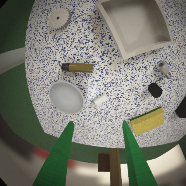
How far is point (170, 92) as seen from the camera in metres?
0.168

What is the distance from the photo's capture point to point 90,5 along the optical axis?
9.9 cm

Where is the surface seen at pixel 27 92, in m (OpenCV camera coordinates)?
(-1.117, -0.016, 1.109)

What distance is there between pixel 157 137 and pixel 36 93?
573 millimetres

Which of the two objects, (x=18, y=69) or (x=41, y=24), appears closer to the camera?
(x=41, y=24)

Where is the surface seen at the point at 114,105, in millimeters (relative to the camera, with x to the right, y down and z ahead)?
(57, 33, 213)

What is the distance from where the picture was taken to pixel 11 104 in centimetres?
144.6

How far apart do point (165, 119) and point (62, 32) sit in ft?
1.390

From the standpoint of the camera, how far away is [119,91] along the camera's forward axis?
0.622 feet

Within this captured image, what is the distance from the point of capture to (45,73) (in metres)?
0.189

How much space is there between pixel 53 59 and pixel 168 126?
0.505 metres

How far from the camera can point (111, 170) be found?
1290 millimetres

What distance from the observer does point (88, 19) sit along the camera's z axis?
0.384 ft

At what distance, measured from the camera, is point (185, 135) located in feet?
1.020

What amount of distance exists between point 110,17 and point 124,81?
13.8 cm

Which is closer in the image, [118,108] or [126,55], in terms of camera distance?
[126,55]

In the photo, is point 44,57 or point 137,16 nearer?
point 137,16
